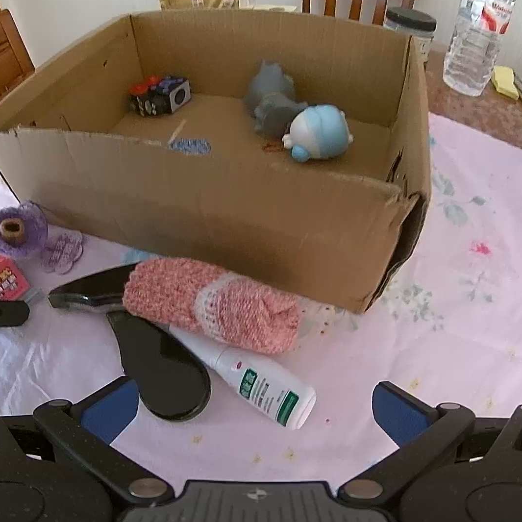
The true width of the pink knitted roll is 34 millimeters.
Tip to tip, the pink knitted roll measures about 88 millimeters.
